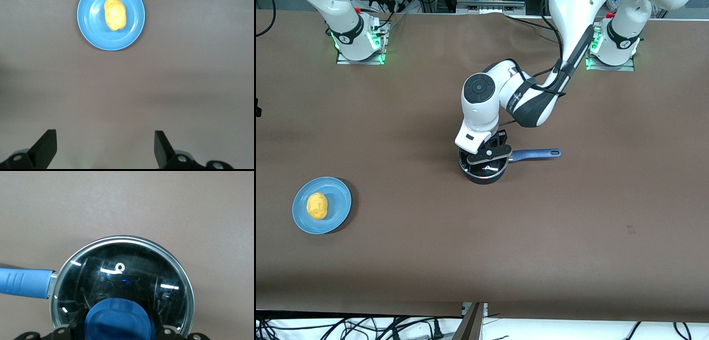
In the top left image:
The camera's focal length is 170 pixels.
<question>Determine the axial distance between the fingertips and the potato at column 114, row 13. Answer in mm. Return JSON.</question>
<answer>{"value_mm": 320}</answer>
